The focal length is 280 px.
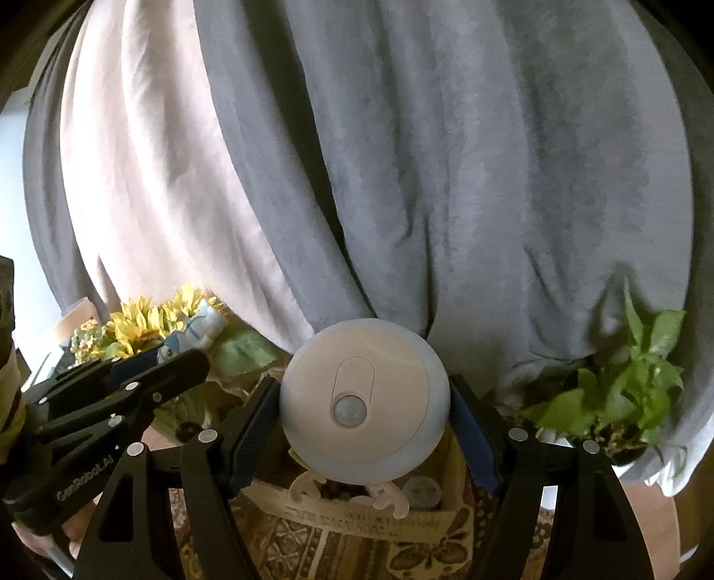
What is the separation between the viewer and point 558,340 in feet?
1.030

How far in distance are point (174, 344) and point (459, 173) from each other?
227 mm

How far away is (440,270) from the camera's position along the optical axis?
27.9 cm

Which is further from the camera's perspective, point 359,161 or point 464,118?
point 359,161

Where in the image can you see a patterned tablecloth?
(313, 553)

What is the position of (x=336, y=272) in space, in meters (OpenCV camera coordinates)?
(-0.025, -0.034, 0.278)

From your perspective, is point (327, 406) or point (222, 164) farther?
point (222, 164)

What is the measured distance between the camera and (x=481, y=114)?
0.147 meters

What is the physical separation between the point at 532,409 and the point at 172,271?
508 mm

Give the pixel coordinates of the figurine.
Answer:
(192,333)

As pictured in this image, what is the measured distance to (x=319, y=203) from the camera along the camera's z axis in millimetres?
257

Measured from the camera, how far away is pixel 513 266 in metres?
0.216

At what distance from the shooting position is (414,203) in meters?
0.258

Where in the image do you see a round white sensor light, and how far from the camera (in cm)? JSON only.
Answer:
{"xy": [363, 402], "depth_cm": 9.0}

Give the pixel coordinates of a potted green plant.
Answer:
(625, 393)

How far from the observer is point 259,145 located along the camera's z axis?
215 mm

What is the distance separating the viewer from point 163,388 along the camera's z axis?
0.099 m

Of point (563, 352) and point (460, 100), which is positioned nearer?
point (460, 100)

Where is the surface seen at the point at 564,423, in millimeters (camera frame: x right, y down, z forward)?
(167, 97, 165)

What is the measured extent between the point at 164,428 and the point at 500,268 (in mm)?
459

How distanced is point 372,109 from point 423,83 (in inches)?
2.34
